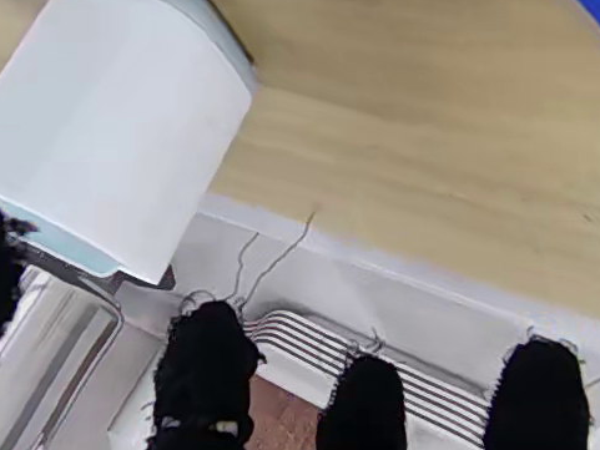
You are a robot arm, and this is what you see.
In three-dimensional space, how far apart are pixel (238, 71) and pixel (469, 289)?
about 27.7 cm

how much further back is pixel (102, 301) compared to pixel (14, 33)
about 21.8 cm

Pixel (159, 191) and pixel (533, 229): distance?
about 20.7 cm

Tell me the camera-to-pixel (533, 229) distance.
about 37.3 cm

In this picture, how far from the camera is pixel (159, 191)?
about 28.3 cm

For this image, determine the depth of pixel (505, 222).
about 38.1 cm

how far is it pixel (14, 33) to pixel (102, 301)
about 30.3 cm

